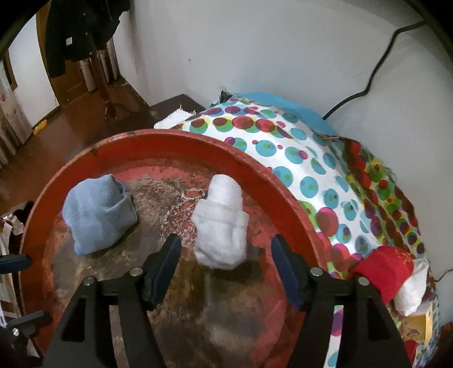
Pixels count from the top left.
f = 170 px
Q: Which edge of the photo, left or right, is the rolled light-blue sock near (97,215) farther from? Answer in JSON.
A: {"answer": "right"}
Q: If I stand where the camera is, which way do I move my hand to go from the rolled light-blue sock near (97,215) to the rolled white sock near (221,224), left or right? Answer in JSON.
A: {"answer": "right"}
